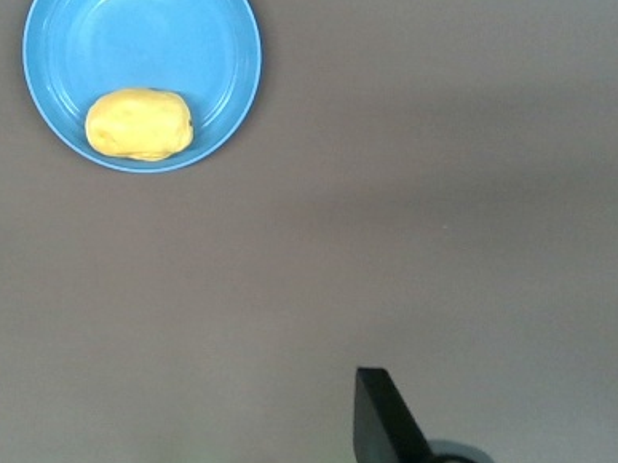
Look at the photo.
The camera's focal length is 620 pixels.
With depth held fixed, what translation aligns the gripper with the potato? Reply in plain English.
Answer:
5.3 cm left and 4.5 cm up, roughly.
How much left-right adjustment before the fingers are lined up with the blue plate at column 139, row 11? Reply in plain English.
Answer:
It's 5.3 cm left.
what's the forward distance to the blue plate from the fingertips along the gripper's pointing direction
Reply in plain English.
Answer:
38.0 cm.
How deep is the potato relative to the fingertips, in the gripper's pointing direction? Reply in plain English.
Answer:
34.7 cm forward.
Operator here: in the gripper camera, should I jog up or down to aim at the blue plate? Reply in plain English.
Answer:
Up, as the camera sees it.
